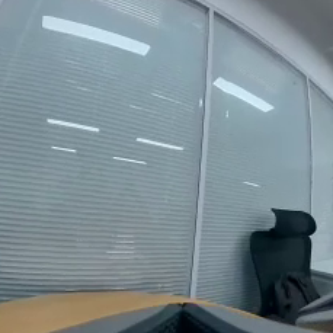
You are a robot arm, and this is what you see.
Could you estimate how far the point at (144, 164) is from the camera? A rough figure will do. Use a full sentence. The point at (144, 164) is at a depth of 95 cm.
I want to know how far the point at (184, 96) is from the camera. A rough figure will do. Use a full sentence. The distance from the camera to the point at (184, 96) is 109 cm.
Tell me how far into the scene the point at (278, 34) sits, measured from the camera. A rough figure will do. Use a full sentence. The distance from the camera to the point at (278, 34) is 165 cm.
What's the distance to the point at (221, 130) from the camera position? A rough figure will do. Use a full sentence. Looking through the camera, the point at (221, 130) is about 115 cm away.
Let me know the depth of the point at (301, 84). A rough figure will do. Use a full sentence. From the viewpoint of this photo, the point at (301, 84) is 165 cm away.
